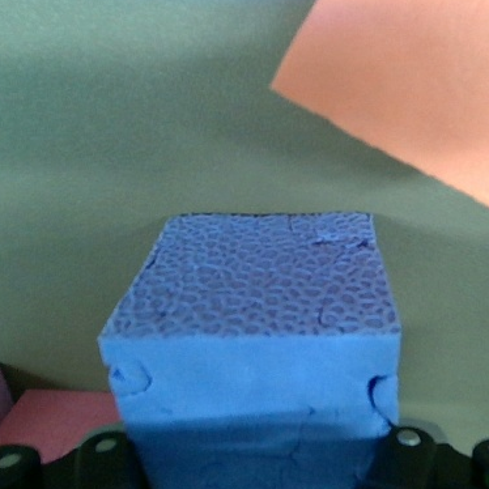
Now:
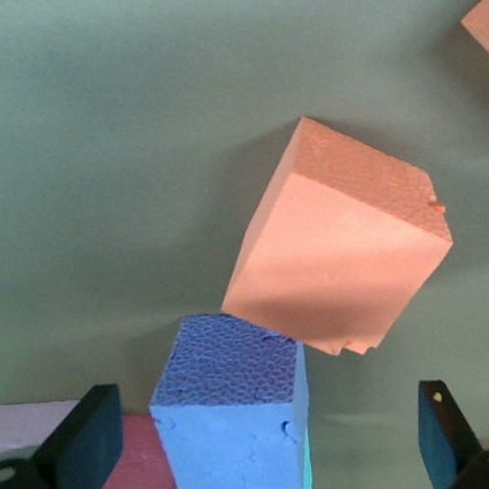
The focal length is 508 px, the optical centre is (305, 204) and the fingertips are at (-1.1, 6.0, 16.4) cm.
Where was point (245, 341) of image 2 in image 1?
[281, 246]
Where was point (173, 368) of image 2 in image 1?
[149, 280]
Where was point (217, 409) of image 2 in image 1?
[242, 344]
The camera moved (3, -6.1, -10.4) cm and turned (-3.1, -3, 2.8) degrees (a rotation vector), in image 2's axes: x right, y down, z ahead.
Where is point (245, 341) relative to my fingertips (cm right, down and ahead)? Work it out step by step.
Same point in image 1: (281, 246)
Lens distortion: small
Without the rotation = (281, 246) rotated by (3.1, 3, -2.8) degrees = (309, 219)
Parallax in y = 219 - 341 = -122 px
Pixels from centre = 219 - 204 = 15 px
Depth = (focal length * move down - pixels from centre * move ahead) / parallax = (508 * (-6.1) - 15 * (-10.4)) / (-122) = (-3098.8 - (-156)) / (-122) = -2942.8 / (-122) = 24.1 cm
Right of the camera = (x - centre x) * depth / focal length = (245 - 305) * 24.1 / 508 = -2.8 cm
Down from the camera = (y - centre y) * depth / focal length = (341 - 204) * 24.1 / 508 = 6.5 cm
From the fingertips = (right, down, depth) - fingertips = (-2.8, 6.5, 24.1) - (-1.1, 6.0, 16.4) = (-1.7, 0.5, 7.7) cm
Is that point where the fingertips would close? no
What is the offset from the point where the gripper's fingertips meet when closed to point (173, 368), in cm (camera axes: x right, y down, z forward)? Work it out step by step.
Same point in image 1: (149, 280)
Lens distortion: small
Without the rotation = (149, 280) rotated by (3.1, 3, -2.8) degrees = (182, 258)
Parallax in y = 258 - 368 = -110 px
Pixels from centre = 258 - 204 = 54 px
Depth = (focal length * move down - pixels from centre * move ahead) / parallax = (508 * (-6.1) - 54 * (-10.4)) / (-110) = (-3098.8 - (-561.6)) / (-110) = -2537.2 / (-110) = 23.1 cm
Right of the camera = (x - centre x) * depth / focal length = (173 - 305) * 23.1 / 508 = -6.0 cm
Down from the camera = (y - centre y) * depth / focal length = (368 - 204) * 23.1 / 508 = 7.5 cm
From the fingertips = (right, down, depth) - fingertips = (-6.0, 7.5, 23.1) - (-1.1, 6.0, 16.4) = (-4.9, 1.5, 6.7) cm
Is that point where the fingertips would close? no
